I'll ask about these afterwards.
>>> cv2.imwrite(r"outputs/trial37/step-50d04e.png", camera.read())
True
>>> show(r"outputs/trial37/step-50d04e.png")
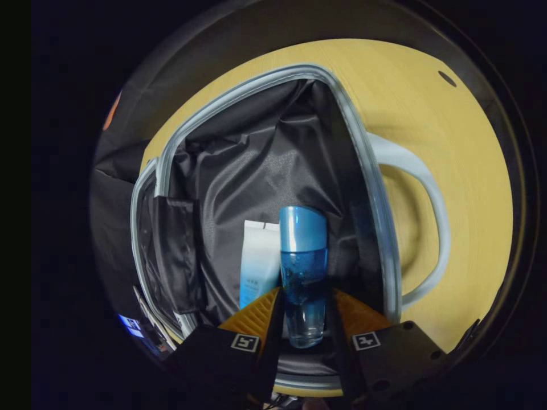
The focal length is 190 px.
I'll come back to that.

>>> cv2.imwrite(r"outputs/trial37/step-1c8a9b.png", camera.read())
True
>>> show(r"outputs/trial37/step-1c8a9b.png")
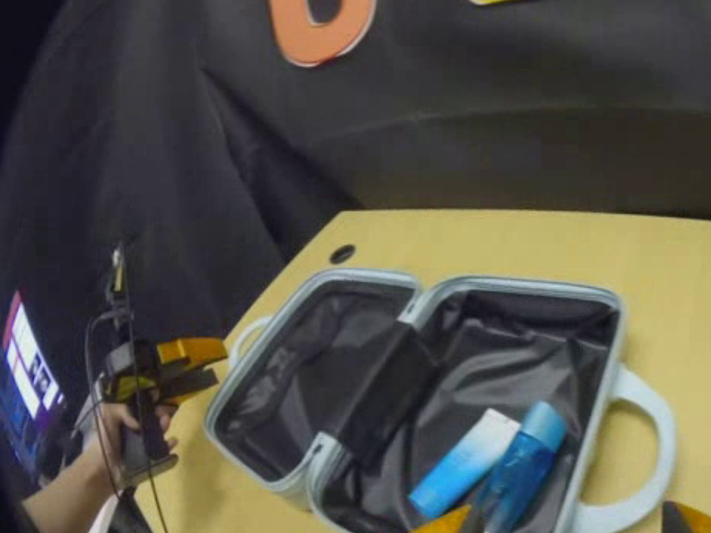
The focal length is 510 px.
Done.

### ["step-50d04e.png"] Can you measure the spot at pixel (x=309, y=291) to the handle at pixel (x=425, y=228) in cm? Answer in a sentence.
That's roughly 18.4 cm.

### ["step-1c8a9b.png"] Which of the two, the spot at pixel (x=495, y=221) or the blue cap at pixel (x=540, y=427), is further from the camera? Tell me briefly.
Looks like the spot at pixel (x=495, y=221).

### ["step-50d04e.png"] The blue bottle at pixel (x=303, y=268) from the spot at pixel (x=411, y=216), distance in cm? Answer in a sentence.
I get 17.1 cm.

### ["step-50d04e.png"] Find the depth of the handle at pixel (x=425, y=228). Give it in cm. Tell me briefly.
18.1 cm, roughly.

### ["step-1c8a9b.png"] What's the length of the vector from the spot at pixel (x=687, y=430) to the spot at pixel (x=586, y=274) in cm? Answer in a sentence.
I'd say 30.7 cm.

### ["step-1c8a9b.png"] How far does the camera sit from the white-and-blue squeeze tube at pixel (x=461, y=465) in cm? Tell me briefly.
About 39.9 cm from the camera.

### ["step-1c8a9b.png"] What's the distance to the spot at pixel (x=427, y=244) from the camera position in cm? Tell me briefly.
Depth: 87.1 cm.

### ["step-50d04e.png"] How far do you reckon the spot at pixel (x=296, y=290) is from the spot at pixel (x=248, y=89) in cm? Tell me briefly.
About 23.0 cm.

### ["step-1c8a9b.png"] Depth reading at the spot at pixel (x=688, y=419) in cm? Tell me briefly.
Roughly 38.1 cm from the viewpoint.

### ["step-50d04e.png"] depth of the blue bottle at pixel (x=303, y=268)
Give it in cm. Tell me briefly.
Close to 12.4 cm.

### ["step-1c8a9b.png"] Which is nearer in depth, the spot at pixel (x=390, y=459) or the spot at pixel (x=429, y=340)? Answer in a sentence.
The spot at pixel (x=390, y=459) is nearer.

